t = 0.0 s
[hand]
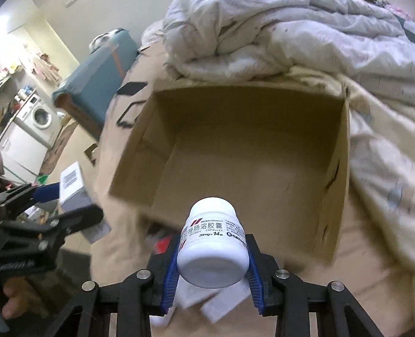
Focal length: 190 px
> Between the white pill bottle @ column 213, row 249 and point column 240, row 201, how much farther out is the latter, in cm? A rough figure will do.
~19 centimetres.
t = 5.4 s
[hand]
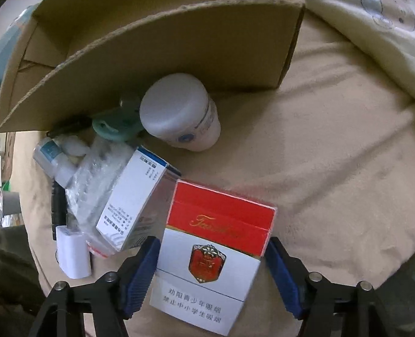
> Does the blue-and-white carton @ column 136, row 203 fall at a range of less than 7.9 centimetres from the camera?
No.
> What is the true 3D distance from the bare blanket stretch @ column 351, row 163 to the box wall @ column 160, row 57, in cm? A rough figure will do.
~12 centimetres.
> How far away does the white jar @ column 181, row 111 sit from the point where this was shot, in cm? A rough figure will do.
~8 centimetres.
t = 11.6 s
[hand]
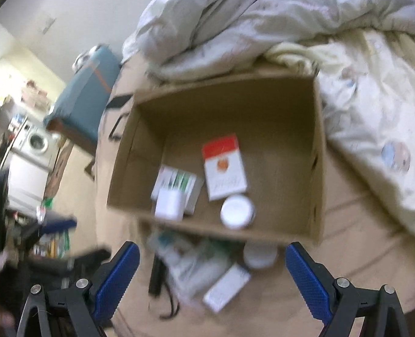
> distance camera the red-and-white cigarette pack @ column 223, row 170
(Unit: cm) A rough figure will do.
~27 centimetres.
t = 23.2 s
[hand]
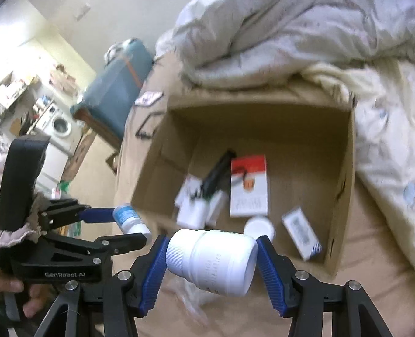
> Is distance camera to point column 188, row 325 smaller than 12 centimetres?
No.
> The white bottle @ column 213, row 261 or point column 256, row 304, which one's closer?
The white bottle @ column 213, row 261.
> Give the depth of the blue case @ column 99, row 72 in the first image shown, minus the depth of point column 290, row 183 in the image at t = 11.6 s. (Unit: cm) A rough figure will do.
26 centimetres.
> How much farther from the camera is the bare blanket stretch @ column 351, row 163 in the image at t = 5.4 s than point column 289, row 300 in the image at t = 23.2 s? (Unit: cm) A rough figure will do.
4 centimetres.
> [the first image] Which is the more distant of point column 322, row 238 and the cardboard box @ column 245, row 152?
The cardboard box @ column 245, row 152.
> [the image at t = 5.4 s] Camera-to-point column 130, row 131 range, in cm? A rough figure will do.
~12 centimetres.
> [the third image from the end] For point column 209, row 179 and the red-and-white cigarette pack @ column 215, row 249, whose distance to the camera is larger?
Point column 209, row 179.
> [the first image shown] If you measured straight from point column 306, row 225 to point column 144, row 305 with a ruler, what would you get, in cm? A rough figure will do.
~23 centimetres.
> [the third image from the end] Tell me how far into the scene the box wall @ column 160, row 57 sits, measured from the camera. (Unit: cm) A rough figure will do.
~7 centimetres.
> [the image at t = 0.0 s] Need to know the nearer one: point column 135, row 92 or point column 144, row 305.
Point column 144, row 305.
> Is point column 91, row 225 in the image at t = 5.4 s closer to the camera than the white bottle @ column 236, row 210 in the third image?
Yes.
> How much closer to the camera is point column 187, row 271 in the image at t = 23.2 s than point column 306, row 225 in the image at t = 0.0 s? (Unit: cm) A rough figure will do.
12 centimetres.
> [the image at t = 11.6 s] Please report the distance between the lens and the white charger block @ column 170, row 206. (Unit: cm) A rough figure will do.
~26 centimetres.
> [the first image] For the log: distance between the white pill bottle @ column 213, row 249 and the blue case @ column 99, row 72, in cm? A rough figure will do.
~67 centimetres.
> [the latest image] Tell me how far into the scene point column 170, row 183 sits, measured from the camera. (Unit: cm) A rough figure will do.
~34 centimetres.
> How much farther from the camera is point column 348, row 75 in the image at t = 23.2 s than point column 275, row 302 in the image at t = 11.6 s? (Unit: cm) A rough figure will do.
11 centimetres.
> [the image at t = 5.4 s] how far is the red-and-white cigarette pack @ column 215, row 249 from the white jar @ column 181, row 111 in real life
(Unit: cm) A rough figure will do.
~7 centimetres.
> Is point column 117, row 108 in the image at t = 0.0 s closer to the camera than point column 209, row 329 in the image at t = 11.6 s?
No.
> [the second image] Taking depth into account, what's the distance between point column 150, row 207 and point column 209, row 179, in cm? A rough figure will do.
~4 centimetres.
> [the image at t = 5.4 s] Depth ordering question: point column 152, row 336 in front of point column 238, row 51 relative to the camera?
No.
